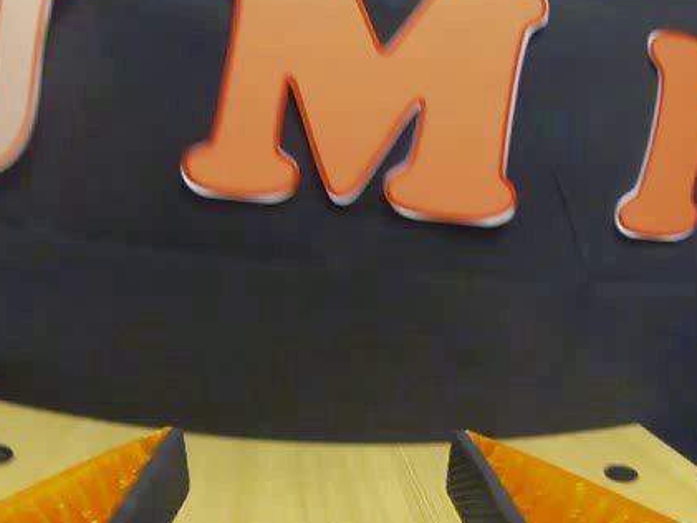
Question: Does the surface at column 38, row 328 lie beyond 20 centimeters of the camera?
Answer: yep

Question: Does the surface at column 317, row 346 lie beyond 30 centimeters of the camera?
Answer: yep

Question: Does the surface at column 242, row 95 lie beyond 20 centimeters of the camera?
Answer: yep

